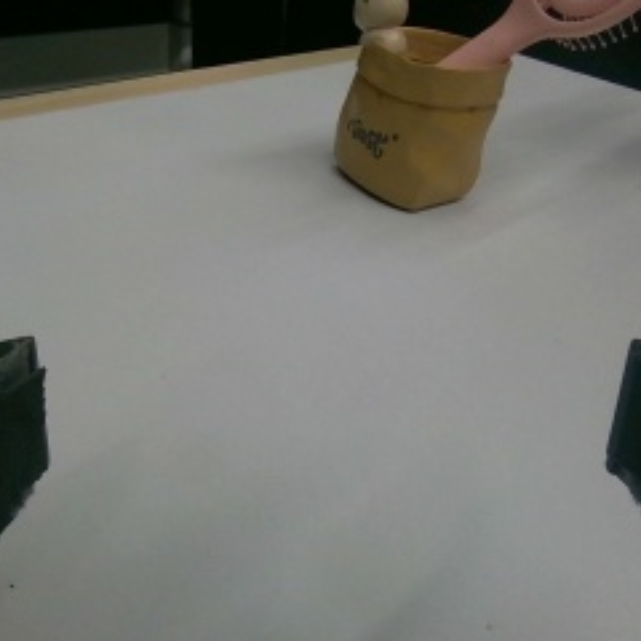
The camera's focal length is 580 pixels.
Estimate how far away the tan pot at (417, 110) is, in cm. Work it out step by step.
Real size: about 7.6 cm
Edges: (347, 94), (481, 139)
Size in the image = sqrt((481 - 347)^2 + (139 - 94)^2) = 141 px
Distance = focal length * real size / size in the image = 580 * 7.6 / 141 = 31.3 cm
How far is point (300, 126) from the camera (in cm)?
40.5
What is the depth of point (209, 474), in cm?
17.8
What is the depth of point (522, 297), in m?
0.27
